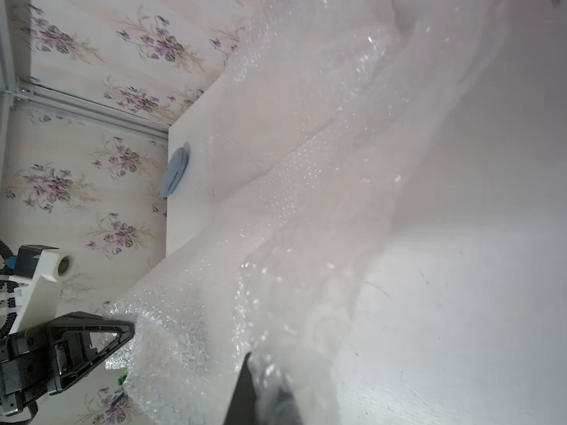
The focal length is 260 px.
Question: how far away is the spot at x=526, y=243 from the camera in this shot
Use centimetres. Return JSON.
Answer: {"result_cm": 22.1}

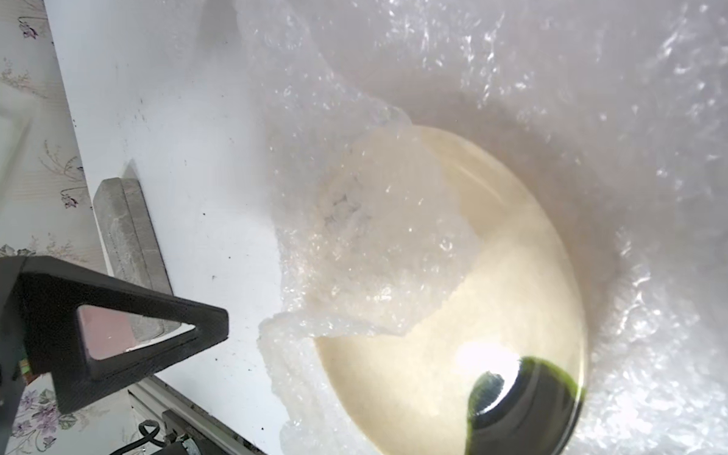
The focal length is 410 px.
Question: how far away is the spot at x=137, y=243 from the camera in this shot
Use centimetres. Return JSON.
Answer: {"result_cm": 43.8}

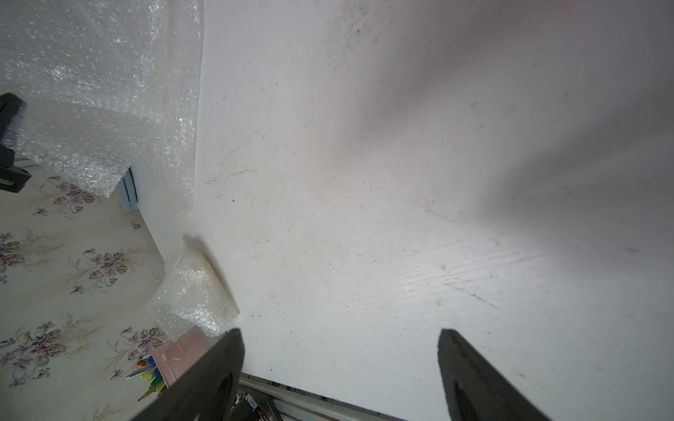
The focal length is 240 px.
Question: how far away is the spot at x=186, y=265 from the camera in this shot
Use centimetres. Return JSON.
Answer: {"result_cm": 39.2}

